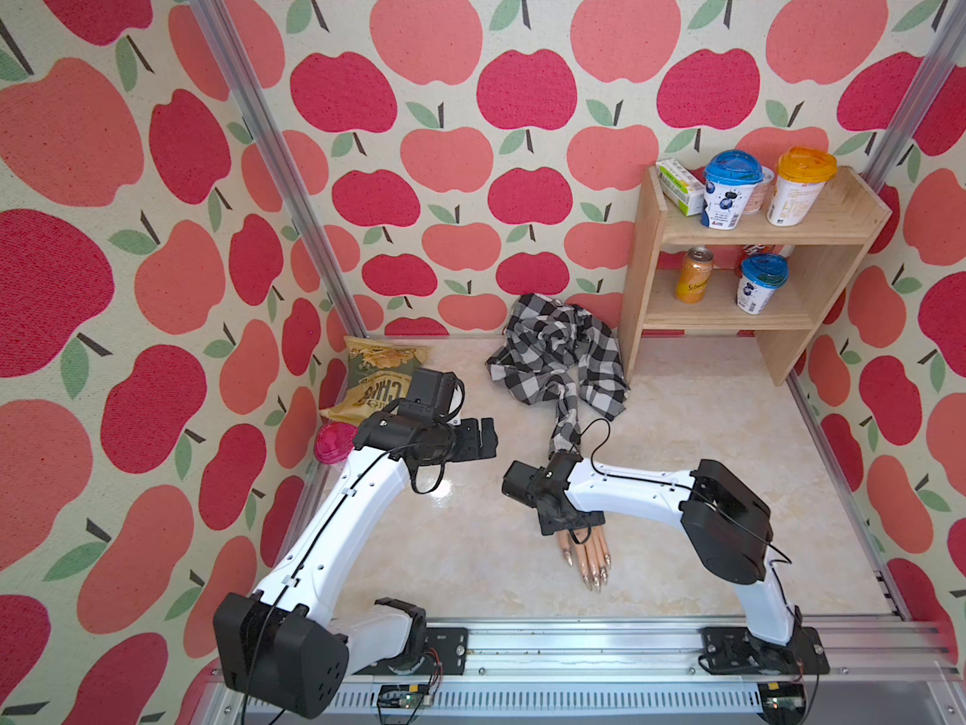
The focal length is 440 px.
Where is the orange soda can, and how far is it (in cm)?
(695, 267), 93.3 cm
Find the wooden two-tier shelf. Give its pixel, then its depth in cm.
(839, 221), 82.9 cm
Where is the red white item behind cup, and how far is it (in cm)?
(785, 250), 106.0 cm
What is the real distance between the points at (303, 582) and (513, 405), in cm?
69.8
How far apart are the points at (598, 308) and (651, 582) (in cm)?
67.0
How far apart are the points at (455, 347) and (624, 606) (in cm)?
76.2
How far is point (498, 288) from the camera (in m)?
1.16
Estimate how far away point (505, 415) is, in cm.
108.2
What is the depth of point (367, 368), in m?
1.06
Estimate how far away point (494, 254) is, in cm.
107.5
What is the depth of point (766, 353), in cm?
118.5
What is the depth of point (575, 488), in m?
0.61
